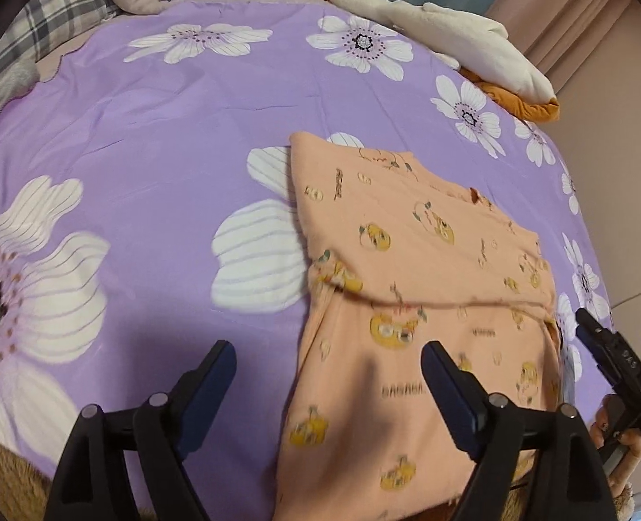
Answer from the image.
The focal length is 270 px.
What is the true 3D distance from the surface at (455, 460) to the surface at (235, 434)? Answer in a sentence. The direct distance between the surface at (455, 460) and the surface at (235, 434) works out to 15.0 centimeters.
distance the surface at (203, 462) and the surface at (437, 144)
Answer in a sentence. The real-world distance between the surface at (203, 462) and the surface at (437, 144) is approximately 43.7 centimeters.
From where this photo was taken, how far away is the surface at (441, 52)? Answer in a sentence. The range from the camera to the surface at (441, 52) is 53.5 centimeters.
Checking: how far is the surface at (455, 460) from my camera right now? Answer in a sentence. In camera coordinates, the surface at (455, 460) has a depth of 13.5 centimeters.
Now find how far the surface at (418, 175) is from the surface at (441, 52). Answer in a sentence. The surface at (418, 175) lies at a distance from the surface at (441, 52) of about 59.9 centimeters.
